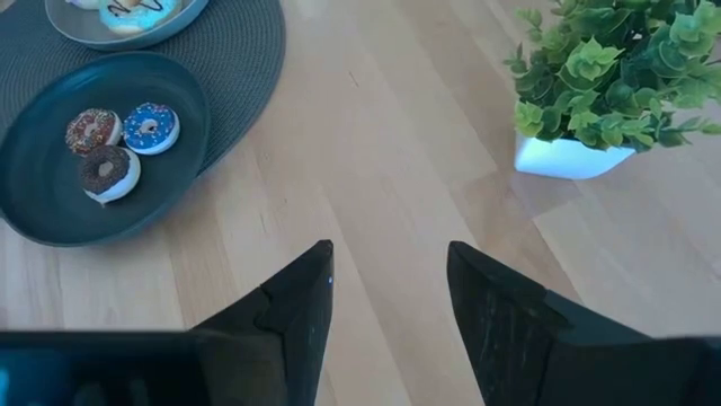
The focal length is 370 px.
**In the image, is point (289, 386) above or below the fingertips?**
Below.

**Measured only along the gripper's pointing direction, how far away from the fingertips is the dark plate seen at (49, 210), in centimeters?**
19.3 cm.

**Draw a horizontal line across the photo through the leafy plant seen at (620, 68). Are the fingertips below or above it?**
Below.

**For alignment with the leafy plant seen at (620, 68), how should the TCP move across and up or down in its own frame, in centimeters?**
Right by 12.0 cm and up by 5.5 cm.

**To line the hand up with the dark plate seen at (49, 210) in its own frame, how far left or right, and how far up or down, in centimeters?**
Left by 27.9 cm and down by 6.1 cm.

